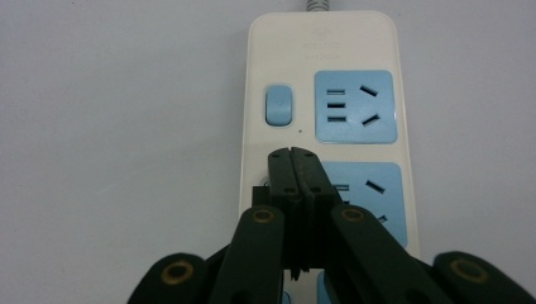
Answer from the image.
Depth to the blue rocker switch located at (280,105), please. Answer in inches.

4.7 inches

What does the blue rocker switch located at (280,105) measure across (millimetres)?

11 millimetres

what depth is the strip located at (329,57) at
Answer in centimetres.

12.5 centimetres

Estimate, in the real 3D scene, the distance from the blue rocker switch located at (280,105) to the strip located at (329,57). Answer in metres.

0.033 metres

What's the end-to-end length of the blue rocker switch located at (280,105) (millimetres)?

18 millimetres

